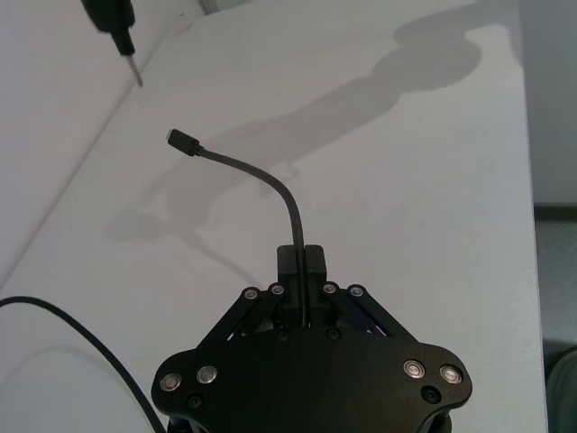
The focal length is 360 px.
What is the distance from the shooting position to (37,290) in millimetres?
379

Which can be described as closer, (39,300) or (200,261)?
(200,261)

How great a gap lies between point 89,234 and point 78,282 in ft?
0.208

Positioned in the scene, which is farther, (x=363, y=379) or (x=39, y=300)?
(x=39, y=300)

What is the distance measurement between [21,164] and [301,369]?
488 millimetres

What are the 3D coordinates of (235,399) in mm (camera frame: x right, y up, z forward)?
(-15, -51, 100)

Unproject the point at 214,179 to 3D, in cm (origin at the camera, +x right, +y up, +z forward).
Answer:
(-7.8, 4.1, 37.8)

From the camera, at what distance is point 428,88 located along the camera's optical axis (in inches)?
13.86

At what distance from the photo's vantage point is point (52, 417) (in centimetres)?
27.6

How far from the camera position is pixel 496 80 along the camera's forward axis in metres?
0.329

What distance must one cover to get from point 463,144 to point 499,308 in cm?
14.4

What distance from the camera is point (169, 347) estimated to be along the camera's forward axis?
27.5 centimetres

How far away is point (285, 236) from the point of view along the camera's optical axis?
0.303m

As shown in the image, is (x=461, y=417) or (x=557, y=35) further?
(x=557, y=35)

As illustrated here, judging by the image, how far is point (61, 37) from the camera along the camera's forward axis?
0.496 meters

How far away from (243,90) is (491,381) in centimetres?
41.4

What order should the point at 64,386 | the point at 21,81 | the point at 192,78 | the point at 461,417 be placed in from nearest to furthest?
the point at 461,417 < the point at 64,386 < the point at 21,81 < the point at 192,78

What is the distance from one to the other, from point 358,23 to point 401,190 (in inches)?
11.75

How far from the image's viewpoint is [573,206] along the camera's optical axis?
3.008 ft

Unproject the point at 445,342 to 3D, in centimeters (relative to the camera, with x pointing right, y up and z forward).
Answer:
(9.7, -7.6, 21.6)

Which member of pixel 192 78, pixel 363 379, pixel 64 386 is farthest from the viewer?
pixel 192 78

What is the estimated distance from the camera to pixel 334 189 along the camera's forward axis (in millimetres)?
316

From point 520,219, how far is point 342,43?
0.322 meters
